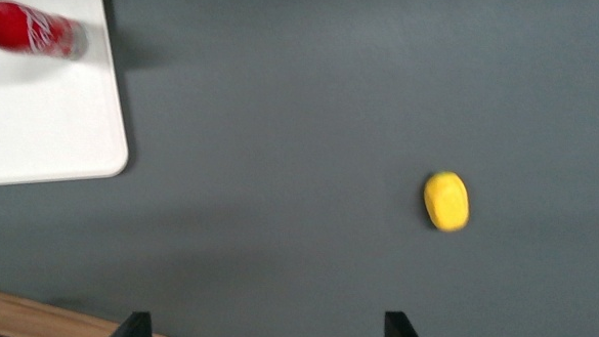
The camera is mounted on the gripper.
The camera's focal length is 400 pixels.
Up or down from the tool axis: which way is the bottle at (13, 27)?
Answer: Up
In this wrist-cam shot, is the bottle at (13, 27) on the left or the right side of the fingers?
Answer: Left
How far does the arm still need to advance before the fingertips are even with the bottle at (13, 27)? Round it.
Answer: 25 centimeters
